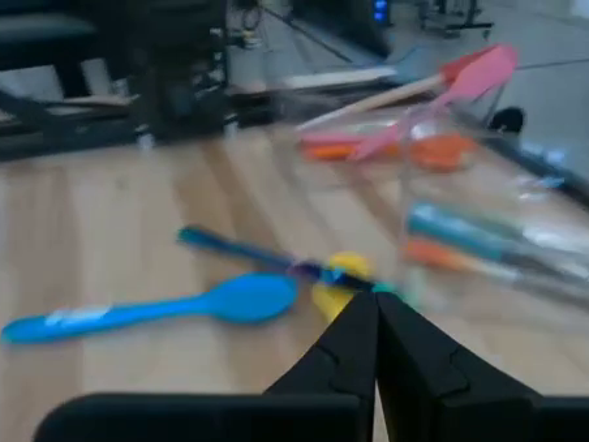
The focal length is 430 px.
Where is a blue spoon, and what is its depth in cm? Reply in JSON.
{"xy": [249, 299], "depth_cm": 31.7}
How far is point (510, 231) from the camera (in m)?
0.418
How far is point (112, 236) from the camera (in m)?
0.383
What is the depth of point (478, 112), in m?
0.505
